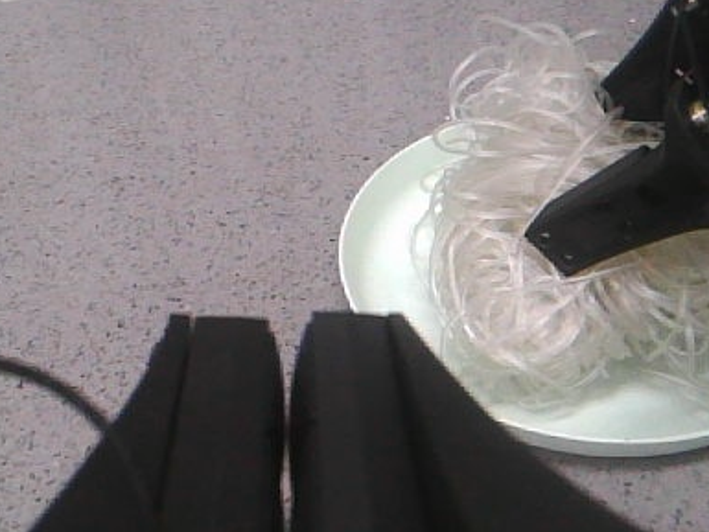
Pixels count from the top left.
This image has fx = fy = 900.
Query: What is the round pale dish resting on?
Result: A speckled grey surface.
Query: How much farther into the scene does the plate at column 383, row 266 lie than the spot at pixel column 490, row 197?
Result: With the spot at pixel column 490, row 197 set to zero depth, the plate at column 383, row 266 sits at 0.067 m.
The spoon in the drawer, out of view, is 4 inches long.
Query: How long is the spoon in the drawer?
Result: 4 inches.
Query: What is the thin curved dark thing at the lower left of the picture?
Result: It looks like a black cable.
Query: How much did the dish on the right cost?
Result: Can't tell from the photo.
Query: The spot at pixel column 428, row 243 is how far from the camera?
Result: The spot at pixel column 428, row 243 lies at roughly 0.384 m from the camera.
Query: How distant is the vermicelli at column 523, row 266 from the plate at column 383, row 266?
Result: The real-world distance between the plate at column 383, row 266 and the vermicelli at column 523, row 266 is approximately 0.088 m.
